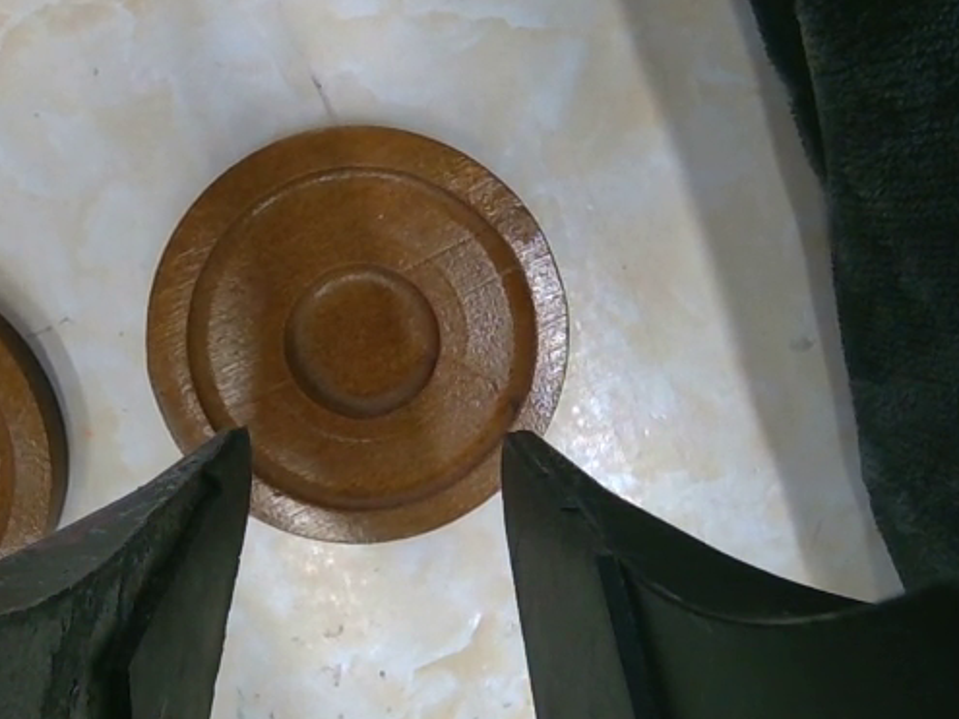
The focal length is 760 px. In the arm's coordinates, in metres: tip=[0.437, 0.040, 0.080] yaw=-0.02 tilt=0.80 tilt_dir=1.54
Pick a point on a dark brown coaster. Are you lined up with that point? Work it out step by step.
Dark brown coaster: pixel (357, 336)
Going straight down, the gripper lands at: (377, 405)
Error right in the image ~ -0.004 m
Error up in the image ~ 0.019 m
Image right, in the arm's axes = (cos(yaw), sin(yaw)) = (cos(-0.02), sin(-0.02)) = (1.000, -0.020)
Image up, in the arm's axes = (-sin(yaw), cos(yaw)) = (0.020, 1.000)
Move = error right * image right + error up * image up = -0.004 * (1.000, -0.020) + 0.019 * (0.020, 1.000) = (-0.004, 0.019) m
New position = tip + move = (0.437, 0.040) + (-0.004, 0.019) = (0.433, 0.059) m
Length of the move = sqrt((-0.004)**2 + 0.019**2) = 0.019 m
Lined up (within 0.02 m)? 0.019 < 0.02, so yes
